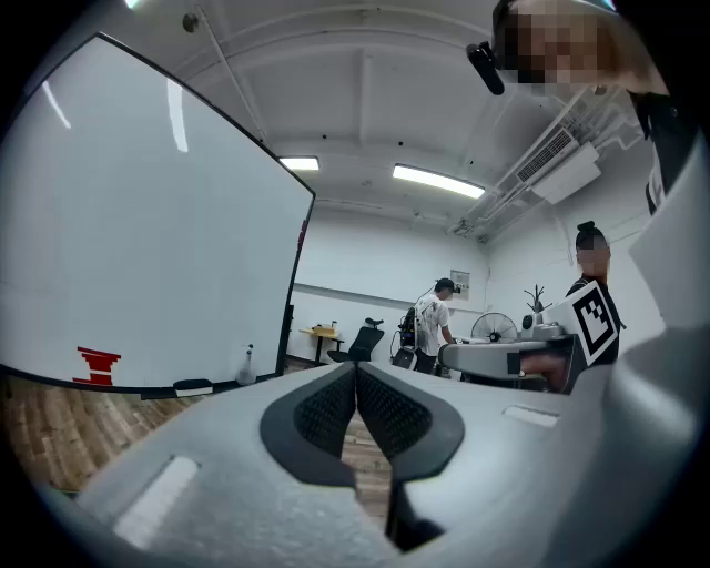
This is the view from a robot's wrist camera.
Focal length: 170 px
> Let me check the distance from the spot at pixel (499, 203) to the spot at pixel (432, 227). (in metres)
approx. 1.372 metres
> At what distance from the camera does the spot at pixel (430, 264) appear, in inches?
approx. 122.8 inches
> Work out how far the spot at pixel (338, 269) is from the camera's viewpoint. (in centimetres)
approx. 312.5 centimetres
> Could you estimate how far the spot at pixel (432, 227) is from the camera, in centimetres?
approx. 321.6 centimetres
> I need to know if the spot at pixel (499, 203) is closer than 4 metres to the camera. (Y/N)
Y
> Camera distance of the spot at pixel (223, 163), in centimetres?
approx. 39.4 centimetres
